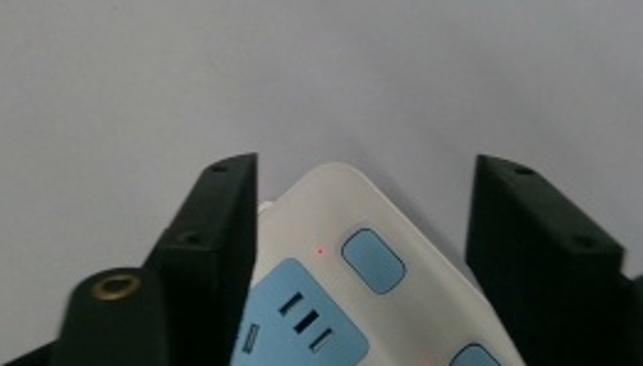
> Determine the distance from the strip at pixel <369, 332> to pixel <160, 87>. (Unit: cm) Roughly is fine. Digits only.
12
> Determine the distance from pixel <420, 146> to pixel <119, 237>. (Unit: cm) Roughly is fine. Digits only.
11
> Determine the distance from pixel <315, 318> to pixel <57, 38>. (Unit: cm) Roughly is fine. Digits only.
16
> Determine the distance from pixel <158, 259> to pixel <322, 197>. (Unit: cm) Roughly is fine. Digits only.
9
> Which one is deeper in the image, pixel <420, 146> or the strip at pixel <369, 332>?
pixel <420, 146>
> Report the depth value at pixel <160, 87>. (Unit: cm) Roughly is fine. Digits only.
20
